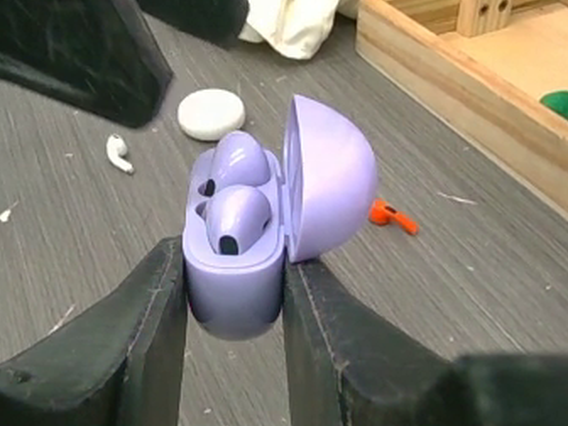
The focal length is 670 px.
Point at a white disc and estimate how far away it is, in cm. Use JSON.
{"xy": [210, 112], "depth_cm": 48.1}
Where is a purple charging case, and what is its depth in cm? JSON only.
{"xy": [323, 188], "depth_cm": 12.2}
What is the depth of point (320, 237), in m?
0.123
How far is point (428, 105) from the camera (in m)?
0.505
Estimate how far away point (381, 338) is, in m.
0.088
